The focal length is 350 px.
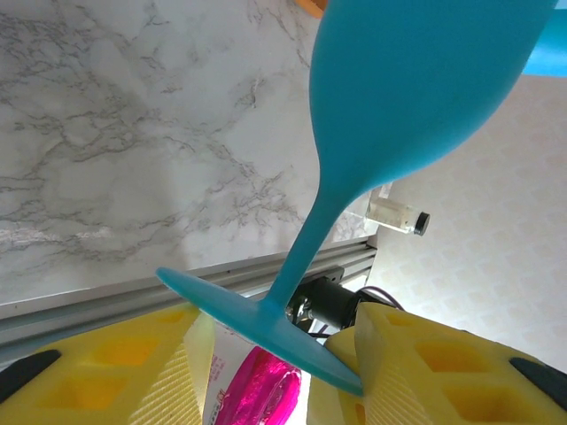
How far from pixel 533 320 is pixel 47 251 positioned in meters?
0.792

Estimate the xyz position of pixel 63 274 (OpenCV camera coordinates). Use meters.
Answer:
(-0.133, 0.038, 0.209)

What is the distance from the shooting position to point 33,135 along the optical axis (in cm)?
17.2

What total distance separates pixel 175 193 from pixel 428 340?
22.5 cm

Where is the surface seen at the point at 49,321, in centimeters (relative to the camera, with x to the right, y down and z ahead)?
(-14.8, 7.0, 21.7)

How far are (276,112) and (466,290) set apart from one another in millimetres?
612

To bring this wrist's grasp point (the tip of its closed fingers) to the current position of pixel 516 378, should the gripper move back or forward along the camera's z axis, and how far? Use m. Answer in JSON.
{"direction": "back", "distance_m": 0.038}

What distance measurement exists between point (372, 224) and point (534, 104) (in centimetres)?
38.2

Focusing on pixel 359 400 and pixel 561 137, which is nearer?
pixel 359 400

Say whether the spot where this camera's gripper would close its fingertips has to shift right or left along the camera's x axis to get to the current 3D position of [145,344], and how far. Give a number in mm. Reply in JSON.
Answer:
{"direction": "left", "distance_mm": 29}

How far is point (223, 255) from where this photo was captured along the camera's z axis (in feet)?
1.099

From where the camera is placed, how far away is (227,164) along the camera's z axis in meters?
0.298

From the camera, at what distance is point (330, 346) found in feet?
0.346

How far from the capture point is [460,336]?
7.1 centimetres

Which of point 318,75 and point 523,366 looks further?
point 318,75

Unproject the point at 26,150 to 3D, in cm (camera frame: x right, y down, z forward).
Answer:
(-12.8, -3.1, 17.2)

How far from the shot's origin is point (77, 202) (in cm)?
20.2

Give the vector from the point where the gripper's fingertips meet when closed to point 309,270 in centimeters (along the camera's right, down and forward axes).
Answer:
(4.1, 6.1, 43.6)

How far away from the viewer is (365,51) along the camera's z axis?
10.4 centimetres

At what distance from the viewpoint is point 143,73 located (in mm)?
209

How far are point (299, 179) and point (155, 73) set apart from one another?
223 mm

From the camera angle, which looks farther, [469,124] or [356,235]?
[356,235]

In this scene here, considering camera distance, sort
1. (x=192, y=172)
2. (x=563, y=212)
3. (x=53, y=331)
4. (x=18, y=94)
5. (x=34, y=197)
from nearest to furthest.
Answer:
(x=18, y=94) → (x=34, y=197) → (x=53, y=331) → (x=192, y=172) → (x=563, y=212)

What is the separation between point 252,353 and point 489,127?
0.689m

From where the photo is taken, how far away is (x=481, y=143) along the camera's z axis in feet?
2.314

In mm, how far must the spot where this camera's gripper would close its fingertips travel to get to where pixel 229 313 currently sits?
19

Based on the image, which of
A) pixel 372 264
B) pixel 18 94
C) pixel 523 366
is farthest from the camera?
pixel 372 264
